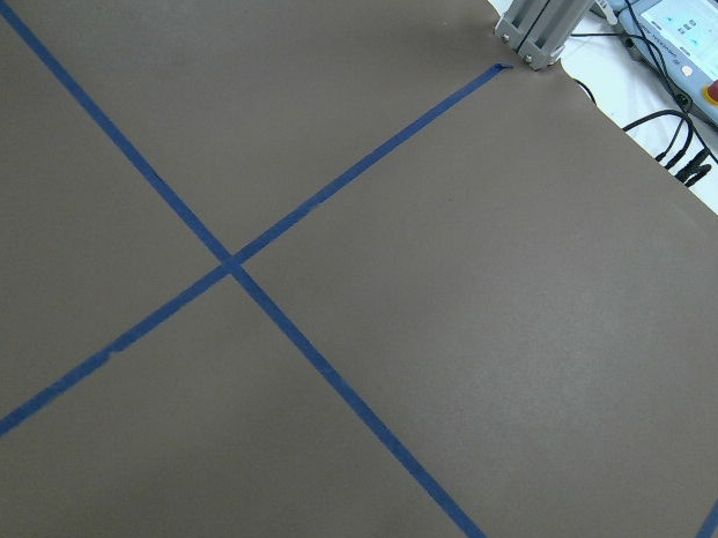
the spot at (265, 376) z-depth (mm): 381
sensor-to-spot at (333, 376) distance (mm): 391
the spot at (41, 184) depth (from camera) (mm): 402
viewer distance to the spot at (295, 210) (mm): 436
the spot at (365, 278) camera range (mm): 426
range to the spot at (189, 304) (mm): 390
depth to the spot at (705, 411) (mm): 442
